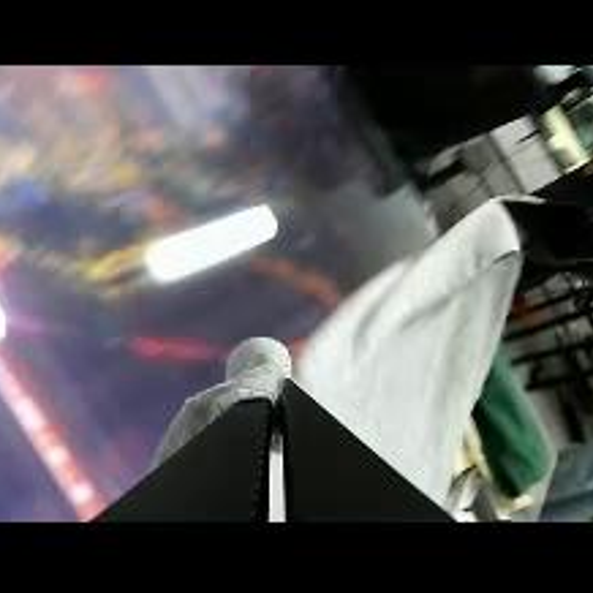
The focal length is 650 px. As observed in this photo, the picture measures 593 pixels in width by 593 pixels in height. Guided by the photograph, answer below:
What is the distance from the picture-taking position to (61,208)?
578 mm

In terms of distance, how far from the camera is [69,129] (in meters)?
0.627

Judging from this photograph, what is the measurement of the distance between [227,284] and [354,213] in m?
0.358

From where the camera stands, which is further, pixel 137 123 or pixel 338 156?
pixel 338 156

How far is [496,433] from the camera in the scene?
94.9 centimetres

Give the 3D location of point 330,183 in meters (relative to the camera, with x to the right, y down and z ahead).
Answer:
(0.051, -0.169, 0.984)

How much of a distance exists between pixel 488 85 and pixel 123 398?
1.218 meters

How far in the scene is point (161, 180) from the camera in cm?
69.8

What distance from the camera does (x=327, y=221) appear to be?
0.937 metres

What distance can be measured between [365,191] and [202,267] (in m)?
0.455

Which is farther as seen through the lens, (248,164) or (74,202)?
(248,164)

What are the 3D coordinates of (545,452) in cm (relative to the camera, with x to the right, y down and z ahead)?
(38.9, 24.5, 103.2)

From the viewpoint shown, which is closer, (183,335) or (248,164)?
(183,335)

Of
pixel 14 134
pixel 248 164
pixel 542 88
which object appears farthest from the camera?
pixel 542 88

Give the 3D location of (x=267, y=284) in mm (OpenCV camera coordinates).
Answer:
(-34, -14, 768)

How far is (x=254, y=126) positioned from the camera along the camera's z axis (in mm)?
901

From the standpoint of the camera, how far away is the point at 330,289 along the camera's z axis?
2.855ft

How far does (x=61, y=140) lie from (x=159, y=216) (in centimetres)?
11.9

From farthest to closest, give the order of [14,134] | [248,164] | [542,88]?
[542,88]
[248,164]
[14,134]

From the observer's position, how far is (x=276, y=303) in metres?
0.765

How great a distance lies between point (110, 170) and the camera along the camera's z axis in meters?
0.640

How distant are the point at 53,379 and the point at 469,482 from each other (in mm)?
638

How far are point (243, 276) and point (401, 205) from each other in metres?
0.499
